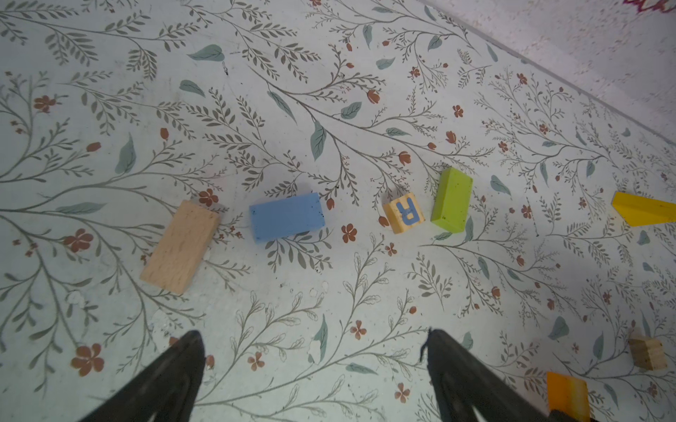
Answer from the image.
Q1. To reach the tan wood block at (177, 257) starting at the lime-green wood block at (451, 203), which would be the wrong way to move in the image, left or right?
A1. right

Q2. Pushing the blue block at (285, 217) away from the tan wood block at (177, 257): left or right, camera view?
A2. right

Q3. If I poke the left side of the lime-green wood block at (451, 203), as seen in the image, does it move closer to the blue block at (285, 217)?
A3. no

